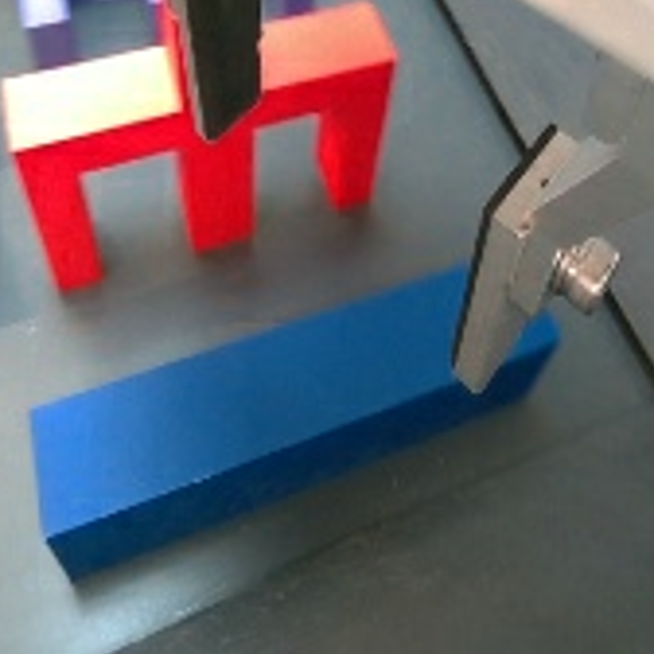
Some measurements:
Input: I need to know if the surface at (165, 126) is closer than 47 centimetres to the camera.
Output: Yes
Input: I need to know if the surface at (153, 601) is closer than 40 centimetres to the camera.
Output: Yes
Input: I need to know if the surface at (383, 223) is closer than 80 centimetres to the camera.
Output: Yes
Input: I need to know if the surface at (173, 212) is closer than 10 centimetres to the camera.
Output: No
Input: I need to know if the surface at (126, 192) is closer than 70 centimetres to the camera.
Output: Yes
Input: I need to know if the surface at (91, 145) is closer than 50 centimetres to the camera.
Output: Yes
